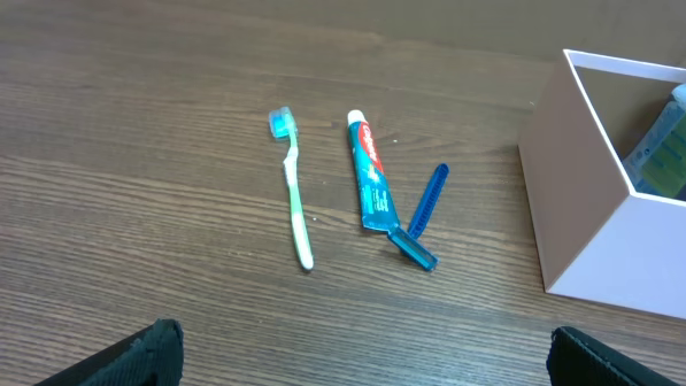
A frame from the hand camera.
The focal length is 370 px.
**Along the line the hand is pointing, how far ahead of the fingertips does the toothbrush lie? [mm]**
Around 298 mm

**How far left or right of the fingertips is the toothbrush? [mm]**
86 mm to the left

